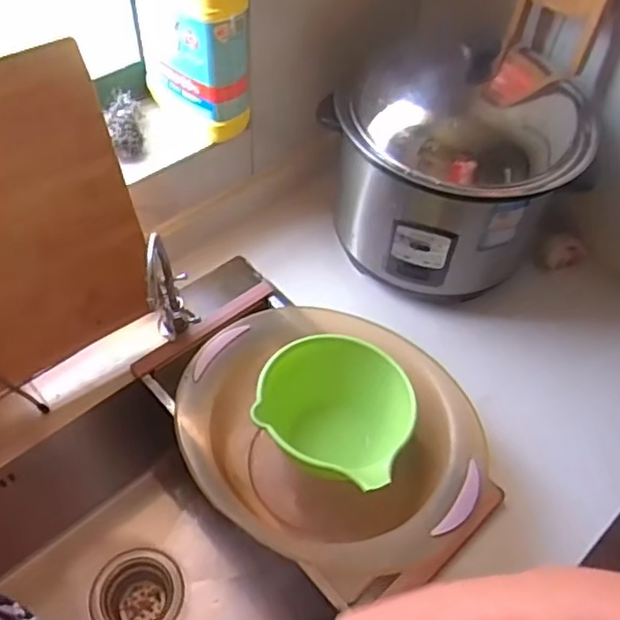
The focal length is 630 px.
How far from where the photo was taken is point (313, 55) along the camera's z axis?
1.055m

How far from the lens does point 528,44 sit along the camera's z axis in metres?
0.808

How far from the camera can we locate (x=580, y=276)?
952mm

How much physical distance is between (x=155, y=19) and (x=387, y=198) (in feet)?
1.073

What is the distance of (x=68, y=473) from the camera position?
0.858m

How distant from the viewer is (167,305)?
2.406 feet

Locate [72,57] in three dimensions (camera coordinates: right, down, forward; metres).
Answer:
(-0.201, -0.214, 0.536)

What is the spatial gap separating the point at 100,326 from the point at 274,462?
24.3cm

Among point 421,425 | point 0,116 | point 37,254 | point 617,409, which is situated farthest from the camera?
point 617,409

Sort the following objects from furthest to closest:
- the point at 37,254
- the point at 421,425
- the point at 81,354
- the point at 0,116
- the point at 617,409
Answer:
the point at 617,409 → the point at 81,354 → the point at 421,425 → the point at 37,254 → the point at 0,116

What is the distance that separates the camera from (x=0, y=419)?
26.98 inches

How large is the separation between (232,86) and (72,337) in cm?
33.6

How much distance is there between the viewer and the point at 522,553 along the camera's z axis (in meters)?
0.685

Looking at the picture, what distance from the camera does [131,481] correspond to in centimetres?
89.7

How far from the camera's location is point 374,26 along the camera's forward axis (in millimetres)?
962

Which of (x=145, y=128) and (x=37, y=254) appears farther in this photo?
(x=145, y=128)

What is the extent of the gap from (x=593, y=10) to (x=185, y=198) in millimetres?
545

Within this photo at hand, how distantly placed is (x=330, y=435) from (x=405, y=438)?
0.287 feet

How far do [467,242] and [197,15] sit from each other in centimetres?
38.1

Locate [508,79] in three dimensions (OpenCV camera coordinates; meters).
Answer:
(0.238, -0.277, 0.760)

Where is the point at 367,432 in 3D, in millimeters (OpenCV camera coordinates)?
(61, 130, 669)

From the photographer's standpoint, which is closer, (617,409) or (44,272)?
(44,272)

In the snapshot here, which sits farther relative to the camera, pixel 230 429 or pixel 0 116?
pixel 230 429
